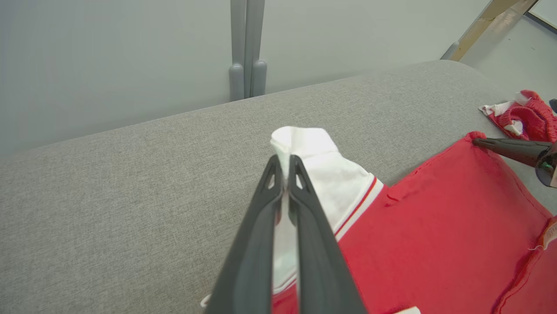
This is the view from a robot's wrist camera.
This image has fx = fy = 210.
Input: Report the depth value at the grey post at (247, 48). Give it in inches. Answer in a sentence.
Output: The grey post at (247, 48) is at a depth of 20.8 inches.
Input: depth from camera for the surface at (187, 79)
Give it in inches. Answer in a sentence.
Output: From where the picture was taken, the surface at (187, 79) is about 20.3 inches away.
Input: Which one is more distant from the lens: the surface at (60, 12) or the surface at (93, 41)? Answer in a sentence.
Output: When the surface at (60, 12) and the surface at (93, 41) are compared by camera distance, the farther is the surface at (93, 41).
Input: From the camera's viewpoint, is the surface at (494, 192) closer in than the surface at (246, 42)? Answer yes or no.
Output: Yes
Input: Which has the larger distance to the camera, the surface at (442, 56) or the surface at (208, 67)? Answer in a sentence.
Output: Between the surface at (442, 56) and the surface at (208, 67), the more distant from the lens is the surface at (442, 56).
Input: What's the length of the vector from the surface at (442, 56) to the grey post at (247, 48), in inches? Answer in a sentence.
Output: The direct distance between the surface at (442, 56) and the grey post at (247, 48) works out to 38.2 inches.
